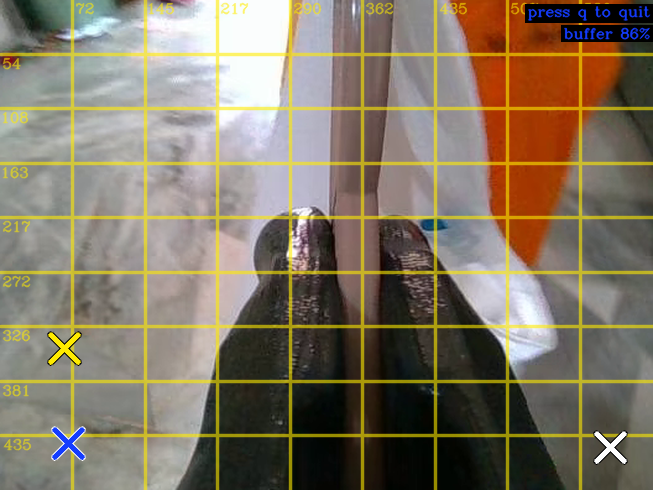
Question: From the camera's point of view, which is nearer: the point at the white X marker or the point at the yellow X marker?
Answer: Comparing the point at the white X marker with the point at the yellow X marker, the nearer to the camera is the point at the white X marker.

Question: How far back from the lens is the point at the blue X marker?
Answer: The z-distance from the camera to the point at the blue X marker is 0.884 m.

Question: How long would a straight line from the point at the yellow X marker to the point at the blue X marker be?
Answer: Measured in 3D, the distance from the point at the yellow X marker to the point at the blue X marker is 0.204 m.

